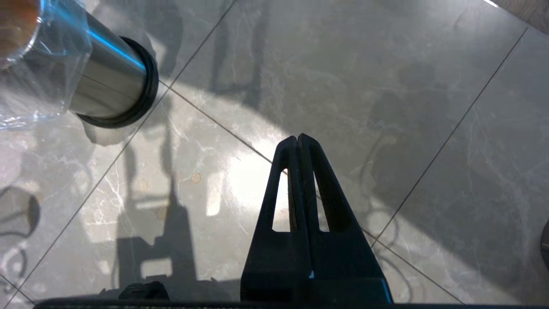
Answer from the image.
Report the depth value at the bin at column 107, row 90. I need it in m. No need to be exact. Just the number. 0.53
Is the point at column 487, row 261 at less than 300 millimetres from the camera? No.
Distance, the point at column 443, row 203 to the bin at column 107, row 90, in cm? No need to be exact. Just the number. 73
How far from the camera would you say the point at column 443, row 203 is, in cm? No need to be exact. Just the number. 59
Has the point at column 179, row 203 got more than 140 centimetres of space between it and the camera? No.
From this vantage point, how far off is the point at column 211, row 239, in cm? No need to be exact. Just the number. 62
